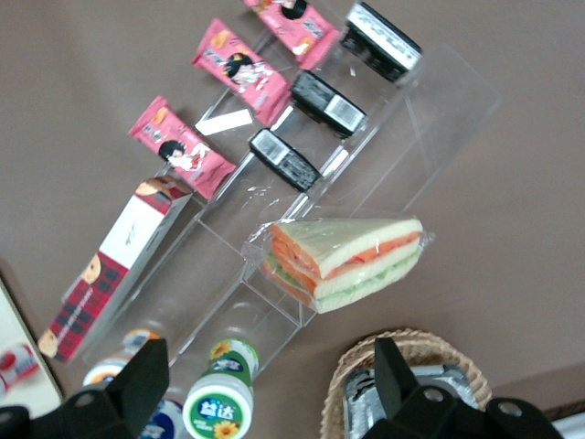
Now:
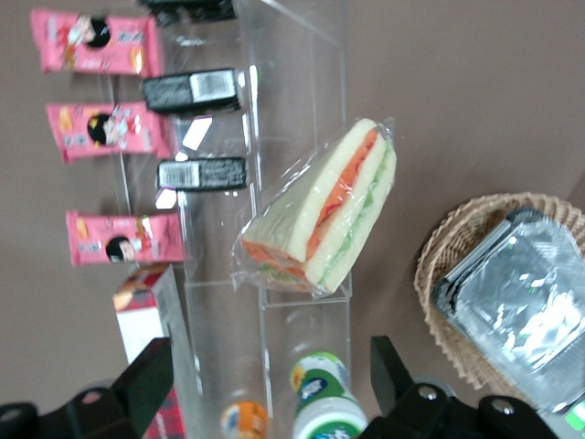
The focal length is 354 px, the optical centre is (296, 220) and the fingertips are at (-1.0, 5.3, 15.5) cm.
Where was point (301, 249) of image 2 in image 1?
[327, 270]
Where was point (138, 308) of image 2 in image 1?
[151, 205]
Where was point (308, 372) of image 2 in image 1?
[232, 352]
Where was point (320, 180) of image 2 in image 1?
[367, 236]
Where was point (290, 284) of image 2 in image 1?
[285, 283]
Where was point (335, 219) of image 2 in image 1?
[355, 268]
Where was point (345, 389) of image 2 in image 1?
[251, 383]
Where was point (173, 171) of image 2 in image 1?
[268, 141]
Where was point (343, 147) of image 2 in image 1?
[394, 227]
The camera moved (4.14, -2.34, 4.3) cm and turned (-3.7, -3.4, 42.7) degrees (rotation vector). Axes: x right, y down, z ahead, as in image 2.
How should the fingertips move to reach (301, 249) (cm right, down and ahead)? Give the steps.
Match in image 1: (327, 270)
Lens distortion: small
Corrected for the turn = (327, 270) rotated by (3.7, 3.4, -42.7) degrees = (364, 207)
Shift in x = 364 - 301 = 63 px
Pixels from centre = 364 - 296 = 68 px
Depth = (focal length * move right - pixels from centre * move ahead) / shift = (354 * 4.14 - 68 * 4.3) / 63 = (1465.56 - 292.4) / 63 = 1173.16 / 63 = 18.6 cm
Right of the camera = (x - centre x) * depth / focal length = (301 - 296) * 18.6 / 354 = 0.3 cm
Down from the camera = (y - centre y) * depth / focal length = (249 - 220) * 18.6 / 354 = 1.5 cm
From the fingertips = (right, down, depth) - fingertips = (0.3, 1.5, 18.6) - (-1.0, 5.3, 15.5) = (1.3, -3.8, 3.1) cm
Between the fingers? no
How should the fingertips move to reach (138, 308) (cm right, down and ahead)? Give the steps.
Match in image 1: (151, 205)
Lens distortion: small
Corrected for the turn = (151, 205) rotated by (3.7, 3.4, -42.7) degrees = (193, 277)
Shift in x = 193 - 138 = 55 px
Pixels from centre = 193 - 296 = -103 px
Depth = (focal length * move right - pixels from centre * move ahead) / shift = (354 * 4.14 - (-103) * 4.3) / 55 = (1465.56 - (-442.9)) / 55 = 1908.46 / 55 = 34.7 cm
Right of the camera ≈ -15.7 cm
Down from the camera ≈ 8.8 cm
From the fingertips = (right, down, depth) - fingertips = (-15.7, 8.8, 34.7) - (-1.0, 5.3, 15.5) = (-14.7, 3.5, 19.2) cm
Between the fingers? no
